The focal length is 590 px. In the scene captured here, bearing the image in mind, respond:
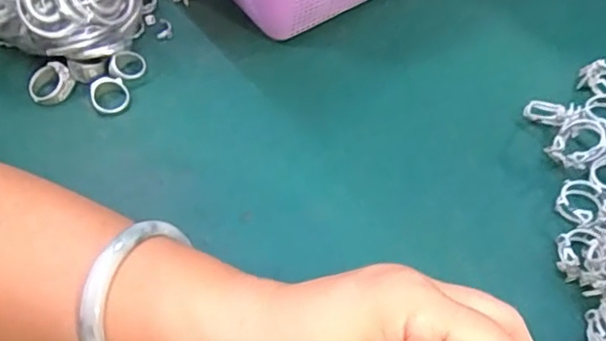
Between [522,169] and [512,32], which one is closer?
[522,169]

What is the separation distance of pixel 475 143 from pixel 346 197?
3.50 inches

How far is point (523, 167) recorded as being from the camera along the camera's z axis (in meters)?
0.346

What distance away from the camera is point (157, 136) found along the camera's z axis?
1.177 feet

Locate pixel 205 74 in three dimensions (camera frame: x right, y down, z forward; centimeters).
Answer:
(-6.4, -6.3, 39.2)

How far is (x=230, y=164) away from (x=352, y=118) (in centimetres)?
8.2

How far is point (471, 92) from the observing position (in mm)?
382

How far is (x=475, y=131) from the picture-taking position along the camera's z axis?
36.4cm

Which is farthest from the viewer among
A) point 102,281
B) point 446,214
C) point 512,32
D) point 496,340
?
point 512,32

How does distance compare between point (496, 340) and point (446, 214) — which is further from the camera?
point (446, 214)

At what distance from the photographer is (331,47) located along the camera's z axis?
409 mm

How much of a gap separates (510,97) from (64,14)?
28.2 cm

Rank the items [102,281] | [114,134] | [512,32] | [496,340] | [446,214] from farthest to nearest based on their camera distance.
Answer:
[512,32], [114,134], [446,214], [102,281], [496,340]

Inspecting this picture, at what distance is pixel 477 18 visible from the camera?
0.418 m

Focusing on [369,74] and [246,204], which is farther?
[369,74]

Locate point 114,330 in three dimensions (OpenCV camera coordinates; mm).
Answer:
(-73, 63, 229)

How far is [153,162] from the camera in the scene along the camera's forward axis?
34.9 centimetres

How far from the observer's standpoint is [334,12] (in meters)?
0.411

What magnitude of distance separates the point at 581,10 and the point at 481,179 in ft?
0.552

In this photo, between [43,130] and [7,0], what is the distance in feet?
0.264

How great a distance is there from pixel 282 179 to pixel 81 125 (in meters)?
0.132

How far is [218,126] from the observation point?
361mm

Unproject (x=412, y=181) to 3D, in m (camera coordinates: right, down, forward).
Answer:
(0.063, 0.007, 0.343)
